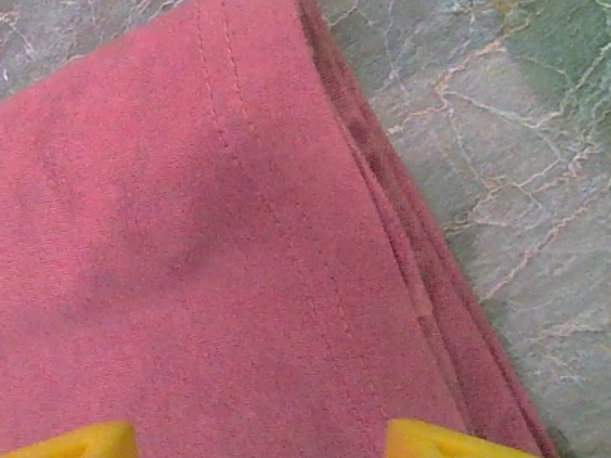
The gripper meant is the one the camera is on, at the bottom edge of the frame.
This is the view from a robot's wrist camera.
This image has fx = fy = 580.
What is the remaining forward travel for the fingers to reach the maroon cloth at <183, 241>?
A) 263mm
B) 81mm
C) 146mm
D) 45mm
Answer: D
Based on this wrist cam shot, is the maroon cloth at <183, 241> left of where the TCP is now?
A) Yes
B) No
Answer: A
